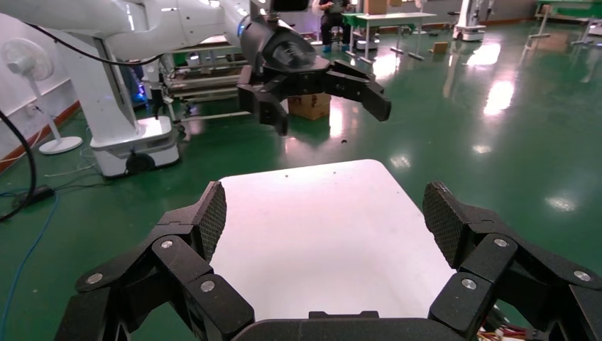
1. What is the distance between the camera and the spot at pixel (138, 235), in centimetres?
185.1 centimetres
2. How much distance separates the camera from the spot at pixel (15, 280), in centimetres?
158.7 centimetres
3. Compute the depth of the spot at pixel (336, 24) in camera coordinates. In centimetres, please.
628.7 centimetres
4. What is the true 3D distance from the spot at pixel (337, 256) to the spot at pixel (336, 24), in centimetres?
645.4 centimetres
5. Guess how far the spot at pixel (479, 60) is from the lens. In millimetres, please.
4977 millimetres
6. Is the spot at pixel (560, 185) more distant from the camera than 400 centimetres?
nope
